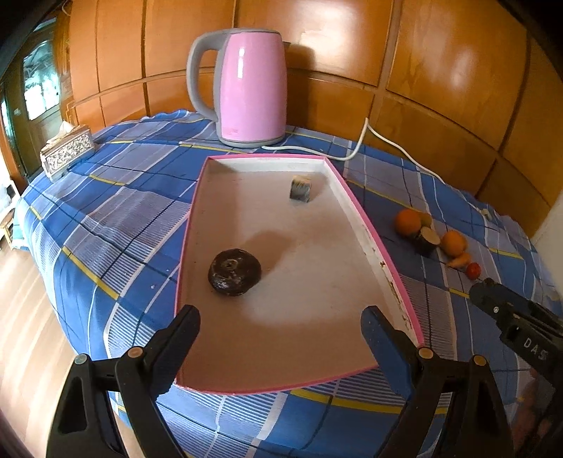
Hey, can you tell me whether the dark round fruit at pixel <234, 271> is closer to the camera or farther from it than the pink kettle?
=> Closer
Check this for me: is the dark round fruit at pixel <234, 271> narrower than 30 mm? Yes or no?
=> No
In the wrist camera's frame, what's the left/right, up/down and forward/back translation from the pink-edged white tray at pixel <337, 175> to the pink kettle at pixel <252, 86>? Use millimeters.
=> Left 130 mm, up 173 mm, forward 6 mm
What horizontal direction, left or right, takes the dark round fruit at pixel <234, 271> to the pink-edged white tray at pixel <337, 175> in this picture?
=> Right
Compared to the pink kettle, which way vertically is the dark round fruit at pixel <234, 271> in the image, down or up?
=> Down
